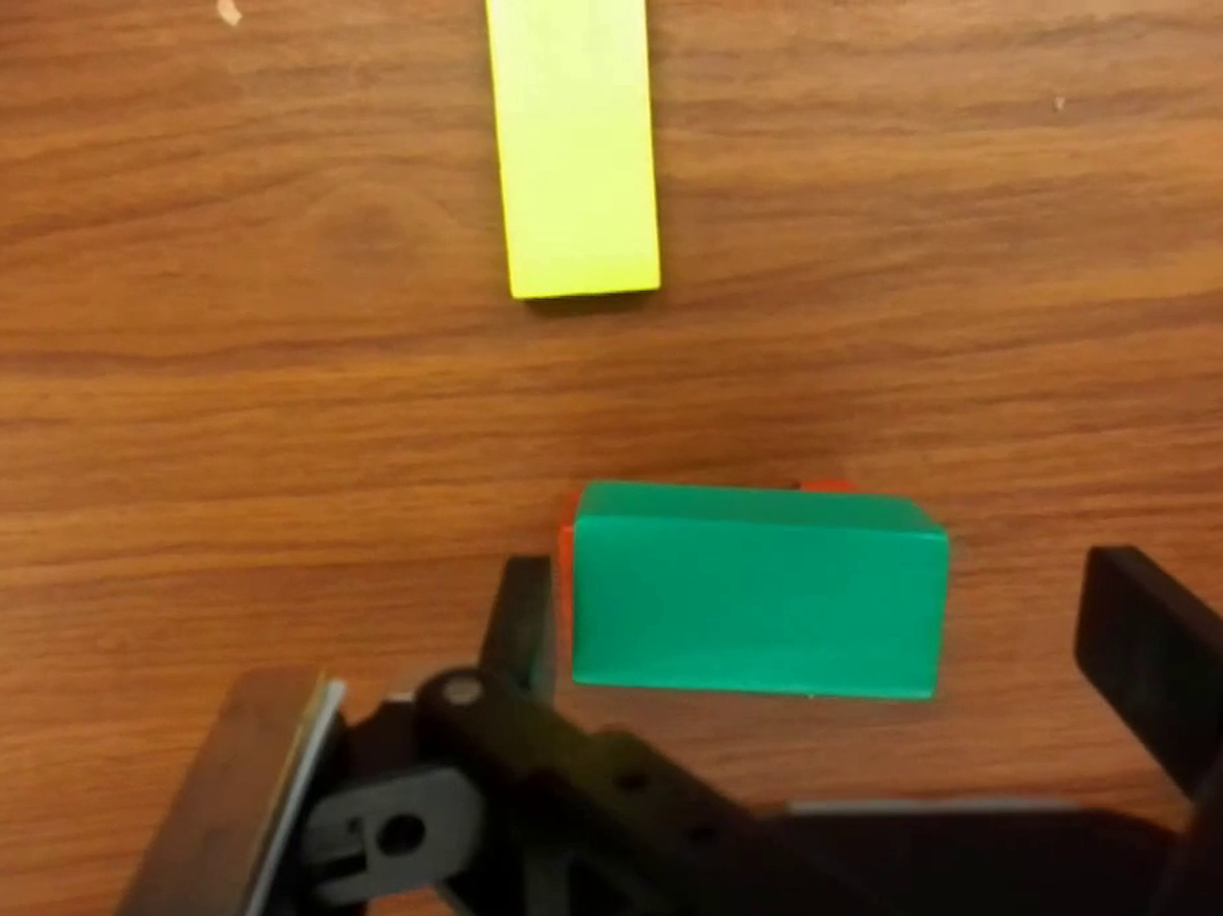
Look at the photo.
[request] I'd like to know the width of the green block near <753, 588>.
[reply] ~3.4 cm
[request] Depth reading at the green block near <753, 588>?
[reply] ~15.8 cm
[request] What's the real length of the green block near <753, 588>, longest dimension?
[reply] ~6.0 cm
